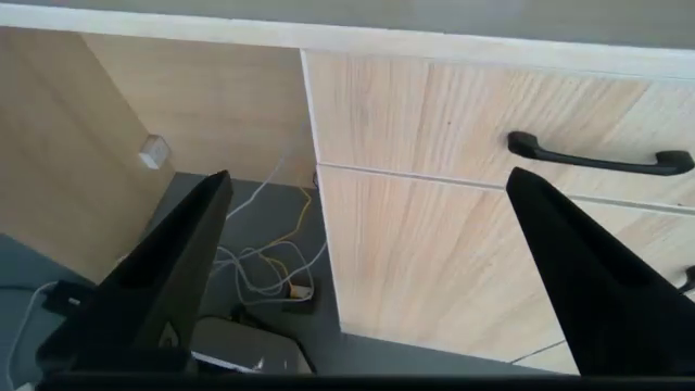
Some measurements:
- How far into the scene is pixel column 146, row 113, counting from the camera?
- About 44.0 inches
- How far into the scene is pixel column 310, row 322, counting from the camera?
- About 43.4 inches
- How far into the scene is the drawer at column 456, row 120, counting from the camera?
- About 10.8 inches
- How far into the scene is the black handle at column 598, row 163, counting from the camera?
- About 10.9 inches
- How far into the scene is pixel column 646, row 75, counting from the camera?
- About 8.9 inches
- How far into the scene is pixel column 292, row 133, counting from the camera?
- About 42.2 inches
